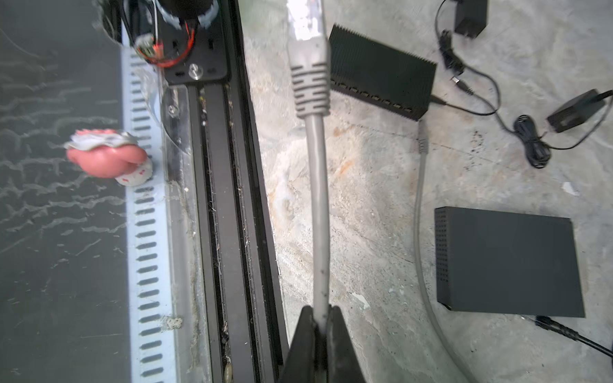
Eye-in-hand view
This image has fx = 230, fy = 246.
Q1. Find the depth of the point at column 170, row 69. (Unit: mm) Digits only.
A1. 275

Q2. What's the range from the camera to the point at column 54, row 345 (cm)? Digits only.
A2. 23.1

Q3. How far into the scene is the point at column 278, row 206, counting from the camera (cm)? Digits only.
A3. 26.5

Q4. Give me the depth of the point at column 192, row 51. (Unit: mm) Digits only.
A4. 280

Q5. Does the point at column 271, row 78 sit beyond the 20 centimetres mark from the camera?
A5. yes

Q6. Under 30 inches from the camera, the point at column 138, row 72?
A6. yes

